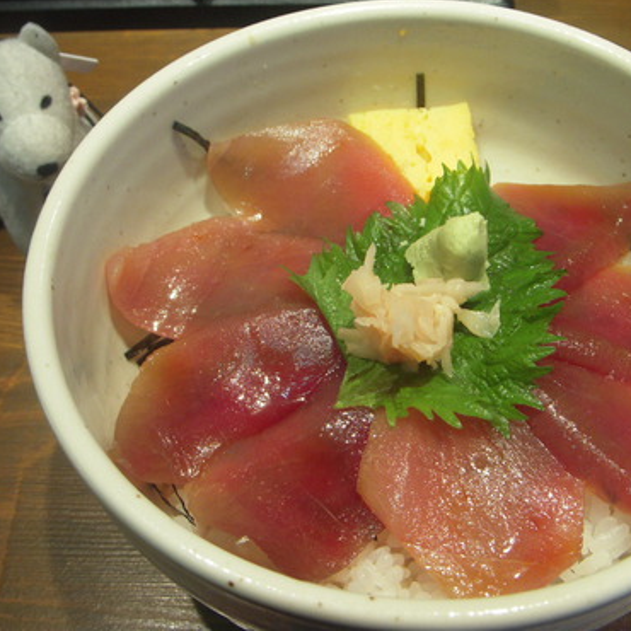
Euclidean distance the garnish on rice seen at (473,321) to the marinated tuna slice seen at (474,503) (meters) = 0.04
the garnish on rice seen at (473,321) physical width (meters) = 0.06
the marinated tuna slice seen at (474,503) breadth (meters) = 0.05
